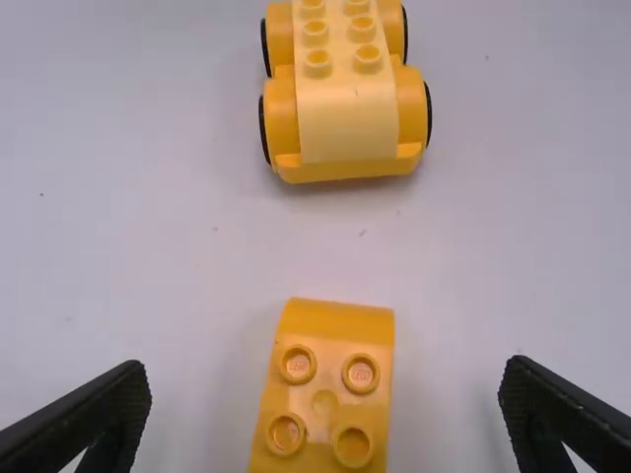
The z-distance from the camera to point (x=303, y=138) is 12.7 cm.
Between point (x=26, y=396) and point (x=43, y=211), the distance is 7.3 cm.
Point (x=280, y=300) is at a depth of 13.1 cm.
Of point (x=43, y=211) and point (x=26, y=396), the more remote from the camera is point (x=43, y=211).
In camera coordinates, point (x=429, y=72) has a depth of 18.0 cm.
